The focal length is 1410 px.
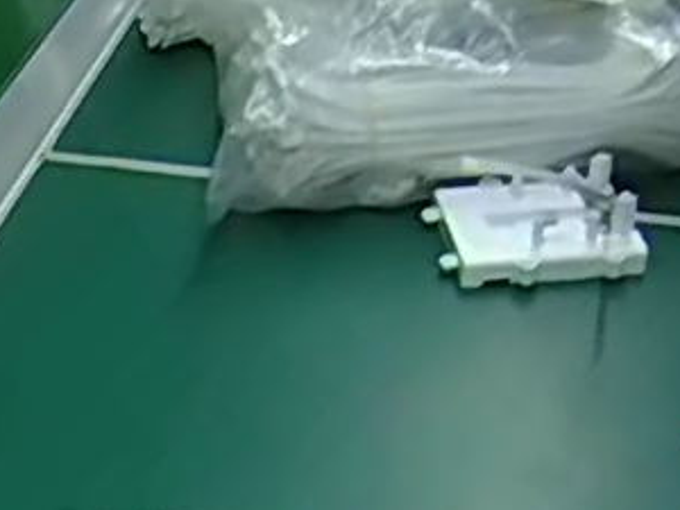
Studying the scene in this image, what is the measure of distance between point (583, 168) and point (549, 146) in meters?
0.021

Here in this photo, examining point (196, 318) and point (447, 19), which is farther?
point (196, 318)

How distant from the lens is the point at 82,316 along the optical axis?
29.72 inches

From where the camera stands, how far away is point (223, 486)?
0.749 meters

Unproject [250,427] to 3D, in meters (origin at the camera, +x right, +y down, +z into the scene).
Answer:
(-0.046, 0.088, 0.725)

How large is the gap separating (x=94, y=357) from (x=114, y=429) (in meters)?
0.043

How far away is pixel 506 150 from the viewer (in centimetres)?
63.0

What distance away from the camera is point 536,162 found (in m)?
0.633

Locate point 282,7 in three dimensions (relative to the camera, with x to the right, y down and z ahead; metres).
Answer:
(-0.029, -0.123, 0.693)

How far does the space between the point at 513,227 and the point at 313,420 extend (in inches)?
6.03

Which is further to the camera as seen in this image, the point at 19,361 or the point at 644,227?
the point at 19,361

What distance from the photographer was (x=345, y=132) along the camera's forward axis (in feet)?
2.012

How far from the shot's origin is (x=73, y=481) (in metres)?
0.793

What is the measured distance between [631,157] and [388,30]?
0.125 metres

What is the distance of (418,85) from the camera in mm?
617

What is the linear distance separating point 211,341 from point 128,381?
6.6 centimetres

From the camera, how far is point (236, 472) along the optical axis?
2.431ft

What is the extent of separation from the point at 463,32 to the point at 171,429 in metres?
0.270

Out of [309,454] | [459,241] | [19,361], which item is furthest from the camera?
[19,361]

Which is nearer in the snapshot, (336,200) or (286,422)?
(336,200)

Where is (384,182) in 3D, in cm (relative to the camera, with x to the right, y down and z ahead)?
(2.0, -3.3, 64.0)

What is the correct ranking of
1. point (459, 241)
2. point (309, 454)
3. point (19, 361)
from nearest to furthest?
point (459, 241) < point (309, 454) < point (19, 361)

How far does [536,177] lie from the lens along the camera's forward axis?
2.062 ft
